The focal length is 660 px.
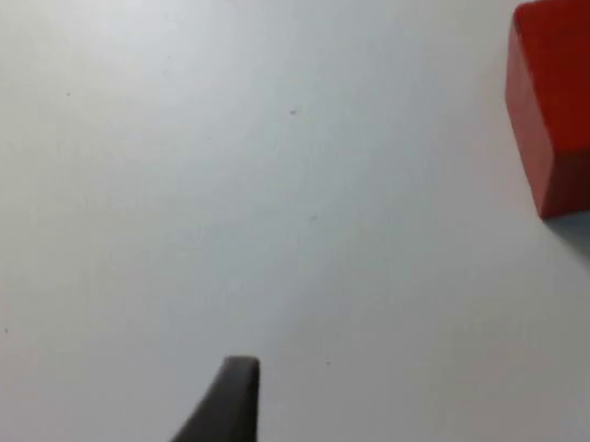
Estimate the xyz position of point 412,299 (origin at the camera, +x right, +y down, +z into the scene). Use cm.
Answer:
(4.0, 2.7, 22.5)

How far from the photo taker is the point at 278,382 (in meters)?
0.225

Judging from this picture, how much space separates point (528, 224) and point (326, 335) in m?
0.077

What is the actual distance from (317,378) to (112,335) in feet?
0.261

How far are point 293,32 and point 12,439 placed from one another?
0.628 ft

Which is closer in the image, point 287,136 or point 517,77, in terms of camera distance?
point 517,77

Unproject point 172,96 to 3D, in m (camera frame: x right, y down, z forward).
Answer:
(-0.052, -0.053, 0.279)

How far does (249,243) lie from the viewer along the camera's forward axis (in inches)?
9.69

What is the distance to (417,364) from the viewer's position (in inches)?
8.53

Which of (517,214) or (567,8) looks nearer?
(567,8)

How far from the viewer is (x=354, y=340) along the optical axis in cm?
22.4

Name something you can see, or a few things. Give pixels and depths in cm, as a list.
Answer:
- cube [575,101]: 18.0 cm

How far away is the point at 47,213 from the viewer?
0.272 meters

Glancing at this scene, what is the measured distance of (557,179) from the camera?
7.57 inches

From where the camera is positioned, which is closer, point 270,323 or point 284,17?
point 270,323

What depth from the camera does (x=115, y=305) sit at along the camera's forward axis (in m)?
0.249

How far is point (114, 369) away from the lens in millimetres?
240

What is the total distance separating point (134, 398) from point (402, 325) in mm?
98
